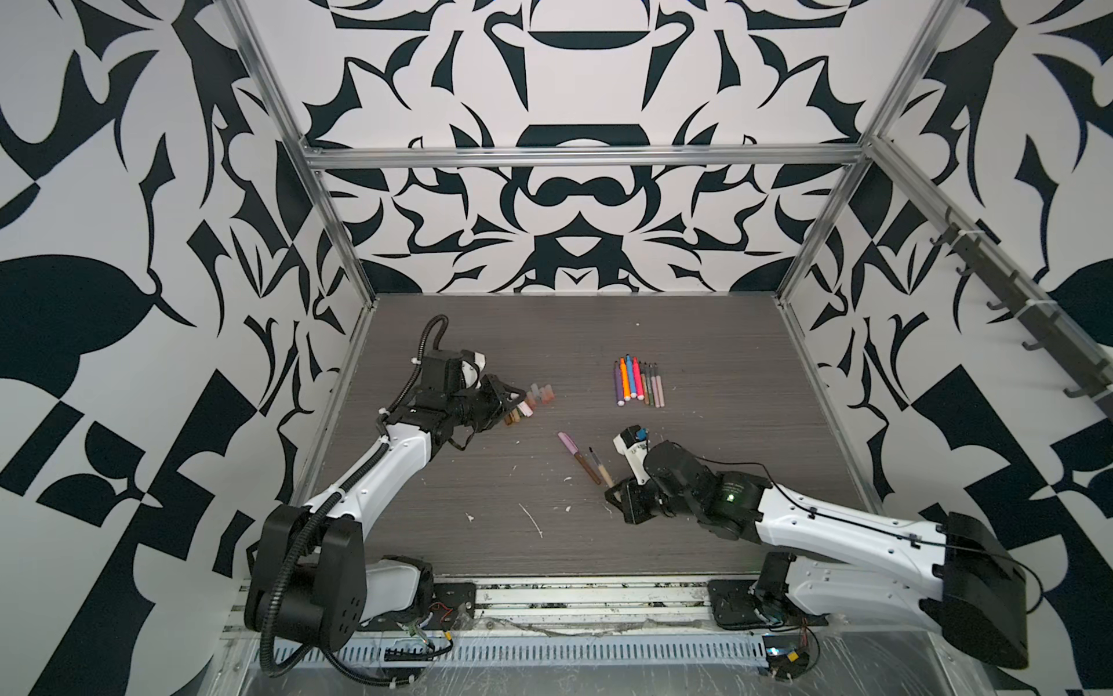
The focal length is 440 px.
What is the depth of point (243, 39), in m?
0.764
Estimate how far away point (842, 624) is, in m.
0.730
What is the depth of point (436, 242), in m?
1.152
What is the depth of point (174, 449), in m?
0.639
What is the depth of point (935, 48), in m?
0.780
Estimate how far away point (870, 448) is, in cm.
94.7
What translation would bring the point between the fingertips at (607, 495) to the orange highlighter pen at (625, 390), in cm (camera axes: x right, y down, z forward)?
6.9, -16.1, 23.4
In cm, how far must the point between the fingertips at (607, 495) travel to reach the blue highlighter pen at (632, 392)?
29.3
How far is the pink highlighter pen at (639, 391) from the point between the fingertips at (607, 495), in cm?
29.7
